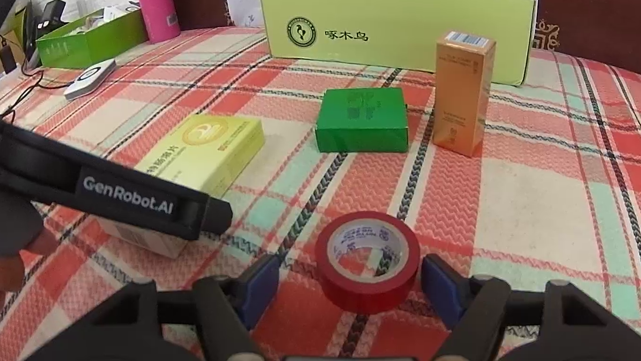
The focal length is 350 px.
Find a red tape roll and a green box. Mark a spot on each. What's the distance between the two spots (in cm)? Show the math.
Red tape roll: pixel (367, 260), depth ≈ 15.2 cm
Green box: pixel (361, 120), depth ≈ 22.7 cm
Offset across the image ≈ 7.3 cm
Depth offset = 22.7 - 15.2 = 7.5 cm
Distance = √(offset across the image² + depth offset²) = √(7.3² + 7.5²) = 10.5 cm
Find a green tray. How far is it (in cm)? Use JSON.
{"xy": [92, 40], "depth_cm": 44.7}
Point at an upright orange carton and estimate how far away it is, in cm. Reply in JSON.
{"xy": [463, 92], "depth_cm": 19.7}
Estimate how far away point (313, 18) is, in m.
0.331
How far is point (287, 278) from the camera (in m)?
0.160
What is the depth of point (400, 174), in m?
0.215
